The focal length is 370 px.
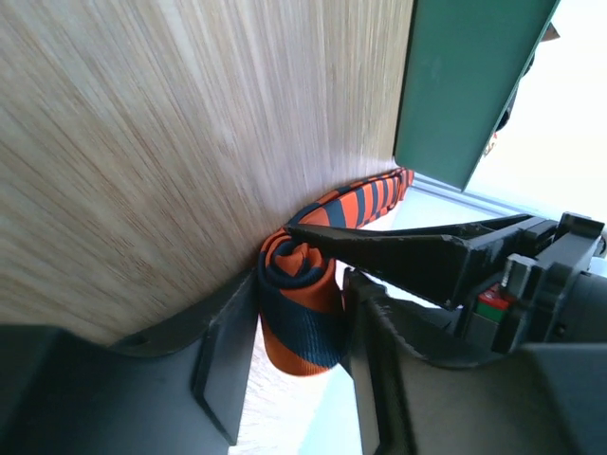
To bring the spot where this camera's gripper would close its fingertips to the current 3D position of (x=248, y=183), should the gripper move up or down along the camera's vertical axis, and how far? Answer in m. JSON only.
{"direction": "up", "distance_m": 0.032}

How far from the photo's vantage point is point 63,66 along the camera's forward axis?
0.179ft

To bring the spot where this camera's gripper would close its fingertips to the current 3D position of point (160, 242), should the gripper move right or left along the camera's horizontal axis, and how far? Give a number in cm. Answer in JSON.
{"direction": "left", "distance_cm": 3.2}

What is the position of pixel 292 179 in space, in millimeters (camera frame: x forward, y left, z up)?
(157, 5, 20)

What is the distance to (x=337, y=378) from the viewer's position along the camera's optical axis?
2.214 feet

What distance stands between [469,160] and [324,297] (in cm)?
27.5

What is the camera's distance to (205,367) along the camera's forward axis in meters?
0.074

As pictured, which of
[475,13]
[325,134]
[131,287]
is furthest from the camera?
[475,13]

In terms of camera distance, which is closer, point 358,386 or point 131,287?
point 131,287

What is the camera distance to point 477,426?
0.043m

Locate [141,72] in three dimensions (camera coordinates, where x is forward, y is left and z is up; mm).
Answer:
(68, 30, 29)

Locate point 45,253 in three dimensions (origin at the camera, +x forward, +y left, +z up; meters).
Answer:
(0.062, 0.044, -0.004)

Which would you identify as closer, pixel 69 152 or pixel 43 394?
pixel 43 394

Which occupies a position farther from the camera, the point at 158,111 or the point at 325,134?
the point at 325,134

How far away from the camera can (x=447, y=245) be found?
116mm

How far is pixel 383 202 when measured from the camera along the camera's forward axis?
327 mm

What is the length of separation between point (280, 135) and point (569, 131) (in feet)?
2.136

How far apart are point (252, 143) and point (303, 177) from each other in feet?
0.185

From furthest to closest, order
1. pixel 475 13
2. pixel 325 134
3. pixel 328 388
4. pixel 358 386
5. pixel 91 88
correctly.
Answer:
1. pixel 328 388
2. pixel 475 13
3. pixel 325 134
4. pixel 358 386
5. pixel 91 88

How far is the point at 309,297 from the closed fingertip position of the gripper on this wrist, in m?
0.022

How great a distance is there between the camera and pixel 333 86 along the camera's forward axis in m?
0.164

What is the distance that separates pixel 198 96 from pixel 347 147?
148mm

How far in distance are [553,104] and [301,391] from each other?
565 mm

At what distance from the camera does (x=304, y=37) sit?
0.123 meters

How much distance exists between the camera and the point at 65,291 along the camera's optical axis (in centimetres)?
6.9

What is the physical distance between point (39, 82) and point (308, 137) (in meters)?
0.114

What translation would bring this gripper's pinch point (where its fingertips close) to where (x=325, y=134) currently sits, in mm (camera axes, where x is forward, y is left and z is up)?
(27, -13, 62)
